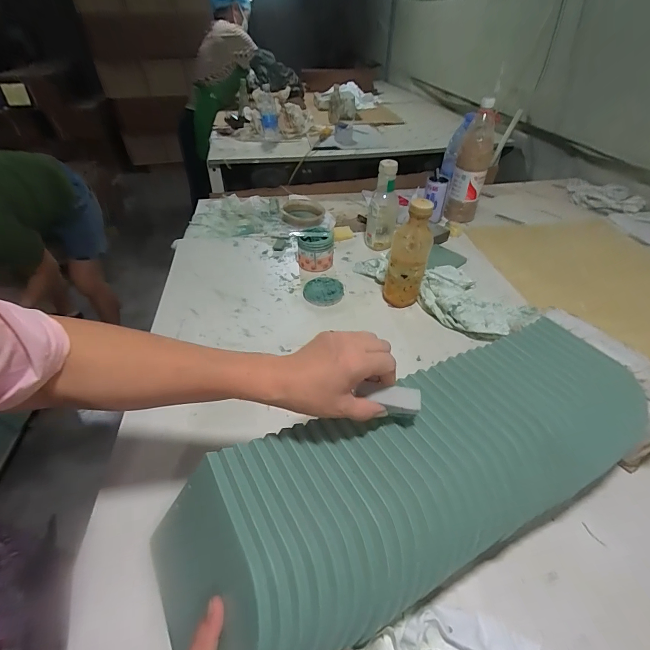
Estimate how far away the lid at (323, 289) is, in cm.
74.1
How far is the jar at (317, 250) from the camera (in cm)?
80.3
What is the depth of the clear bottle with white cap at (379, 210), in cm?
83.7
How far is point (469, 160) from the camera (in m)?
0.918
